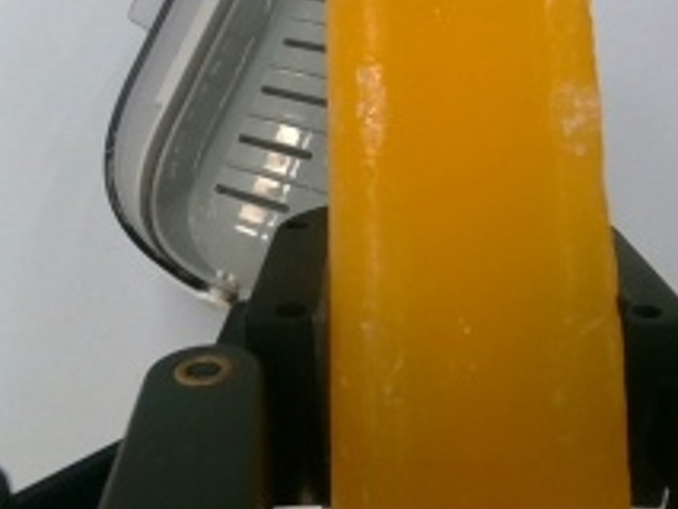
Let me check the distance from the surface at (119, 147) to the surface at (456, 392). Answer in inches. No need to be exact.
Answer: 5 inches
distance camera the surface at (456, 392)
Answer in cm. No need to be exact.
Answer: 7 centimeters
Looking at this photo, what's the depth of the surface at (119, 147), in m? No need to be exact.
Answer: 0.18 meters
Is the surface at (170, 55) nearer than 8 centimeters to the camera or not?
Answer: No
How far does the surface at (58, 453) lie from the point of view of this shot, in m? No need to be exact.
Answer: 0.22 meters
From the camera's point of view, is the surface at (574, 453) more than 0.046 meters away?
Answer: Yes
